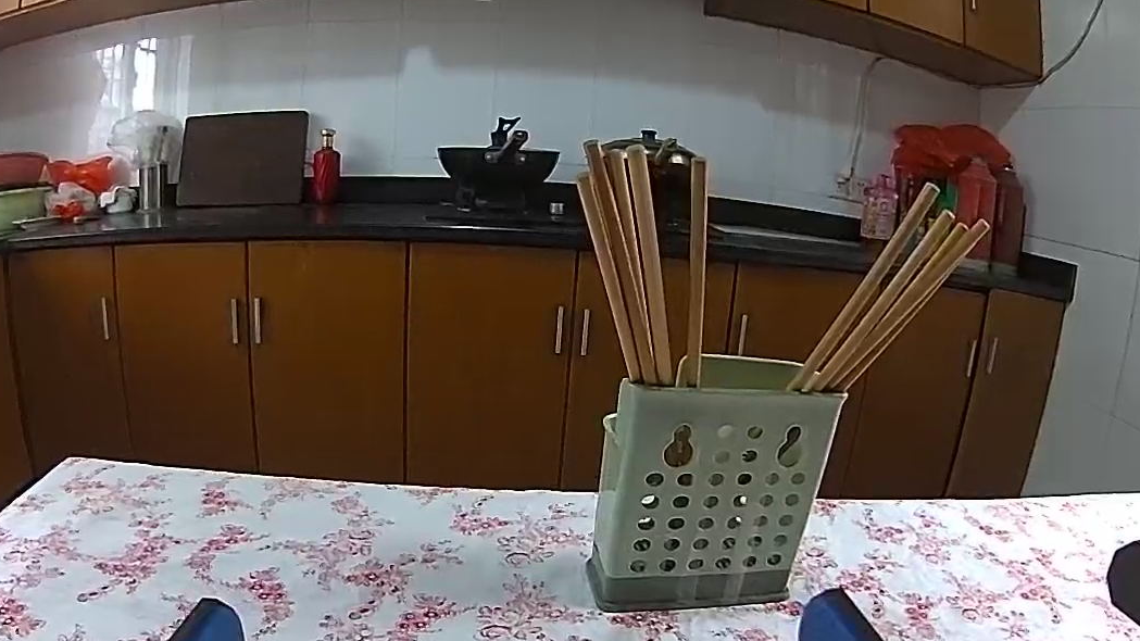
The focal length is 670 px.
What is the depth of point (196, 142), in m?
1.783
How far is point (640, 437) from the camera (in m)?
0.347
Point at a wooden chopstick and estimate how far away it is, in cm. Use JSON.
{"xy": [962, 239], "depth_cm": 28.5}
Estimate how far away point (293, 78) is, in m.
1.807
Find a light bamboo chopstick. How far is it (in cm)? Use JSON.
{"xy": [860, 302], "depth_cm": 33.4}
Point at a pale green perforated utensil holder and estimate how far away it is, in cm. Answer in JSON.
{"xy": [709, 484], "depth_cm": 36.3}
